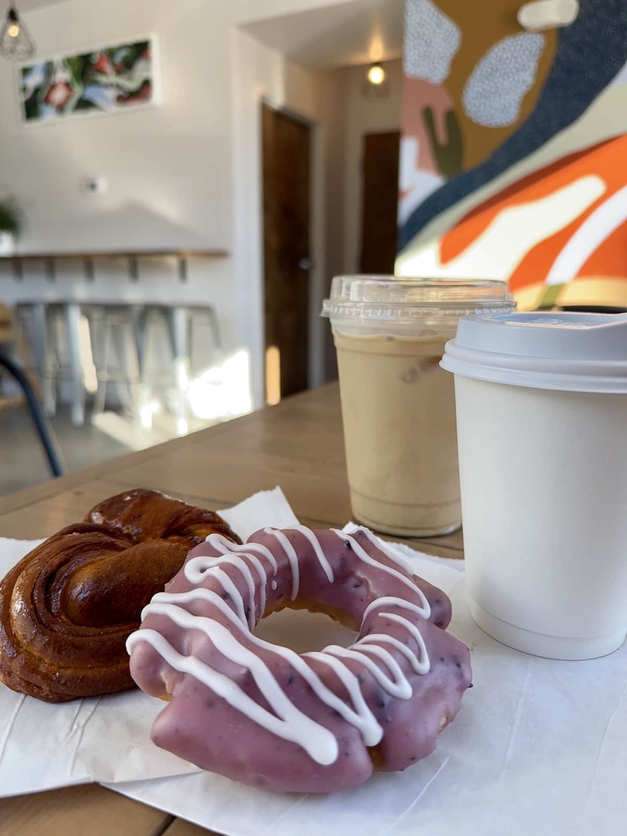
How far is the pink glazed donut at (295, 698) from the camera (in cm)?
28.6
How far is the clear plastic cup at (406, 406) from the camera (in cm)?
56.8
